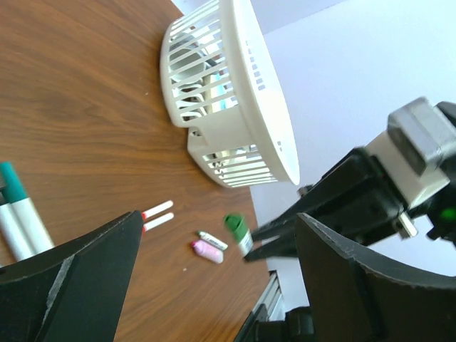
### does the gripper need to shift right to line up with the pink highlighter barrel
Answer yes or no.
No

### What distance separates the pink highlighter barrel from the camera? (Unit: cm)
44.6 centimetres from the camera.

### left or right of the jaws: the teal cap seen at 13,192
It's left for the teal cap seen at 13,192.

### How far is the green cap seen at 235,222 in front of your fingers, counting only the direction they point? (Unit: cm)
1.4 centimetres in the pointing direction.

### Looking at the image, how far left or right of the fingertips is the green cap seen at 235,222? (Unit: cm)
I'd say 1.0 centimetres to the right.

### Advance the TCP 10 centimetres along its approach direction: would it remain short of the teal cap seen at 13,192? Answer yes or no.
No

